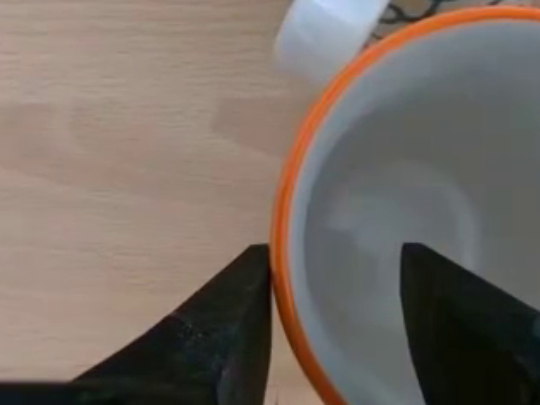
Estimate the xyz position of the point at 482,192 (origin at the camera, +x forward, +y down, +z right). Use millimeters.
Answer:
(140, -3, 54)

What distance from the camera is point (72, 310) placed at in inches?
7.77

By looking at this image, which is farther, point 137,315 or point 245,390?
point 137,315

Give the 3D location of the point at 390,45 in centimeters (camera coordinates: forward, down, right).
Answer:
(9.7, -2.8, 2.2)

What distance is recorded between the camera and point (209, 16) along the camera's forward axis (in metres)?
0.206

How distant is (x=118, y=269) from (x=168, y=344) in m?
0.136

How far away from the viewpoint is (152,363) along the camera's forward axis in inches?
2.55

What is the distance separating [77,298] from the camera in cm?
19.8

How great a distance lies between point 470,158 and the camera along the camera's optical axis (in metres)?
0.135

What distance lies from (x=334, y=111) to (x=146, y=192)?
0.117m

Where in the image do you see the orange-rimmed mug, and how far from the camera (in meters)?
(518, 228), 0.136 meters

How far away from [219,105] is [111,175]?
1.81 inches

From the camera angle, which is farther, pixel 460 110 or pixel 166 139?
pixel 166 139

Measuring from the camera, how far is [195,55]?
20.5cm

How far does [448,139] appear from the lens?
13.3 cm

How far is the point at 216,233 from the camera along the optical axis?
19.9 centimetres

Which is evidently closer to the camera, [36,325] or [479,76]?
[479,76]
